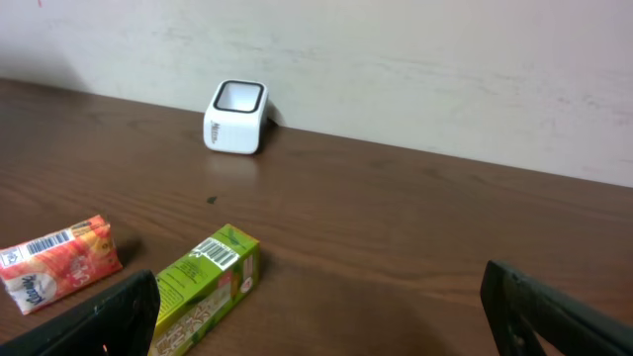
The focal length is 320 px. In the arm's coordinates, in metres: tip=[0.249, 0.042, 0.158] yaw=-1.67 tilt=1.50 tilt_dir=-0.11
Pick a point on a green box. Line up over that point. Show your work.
Green box: at (208, 281)
Going straight down, the gripper lands: below the image
Gap right in the image ≈ -0.065 m
Gap up in the image ≈ 0.093 m
Image right, in the arm's axes = (cos(yaw), sin(yaw)) = (cos(-1.67), sin(-1.67)) = (-0.099, -0.995)
Image up, in the arm's axes = (-sin(yaw), cos(yaw)) = (0.995, -0.099)
Move = gap right · image right + gap up · image up = -0.065 · (-0.099, -0.995) + 0.093 · (0.995, -0.099) = (0.099, 0.055) m
New position = tip + move = (0.249, 0.042) + (0.099, 0.055) = (0.348, 0.097) m
Distance to move = √(0.099² + 0.055²) = 0.113 m
Lined up before moving (within 0.02 m)? 0.113 ≥ 0.02, so no
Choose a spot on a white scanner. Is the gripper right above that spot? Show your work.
White scanner: at (235, 110)
Going straight down, the gripper lands: below the image
Gap right in the image ≈ -0.113 m
Gap up in the image ≈ 0.409 m
Image right, in the arm's axes = (cos(yaw), sin(yaw)) = (cos(-1.67), sin(-1.67)) = (-0.099, -0.995)
Image up, in the arm's axes = (-sin(yaw), cos(yaw)) = (0.995, -0.099)
Move = gap right · image right + gap up · image up = -0.113 · (-0.099, -0.995) + 0.409 · (0.995, -0.099) = (0.418, 0.072) m
New position = tip + move = (0.249, 0.042) + (0.418, 0.072) = (0.667, 0.114) m
Distance to move = √(0.418² + 0.072²) = 0.424 m
Lined up (within 0.02 m)? 0.424 ≥ 0.02, so no
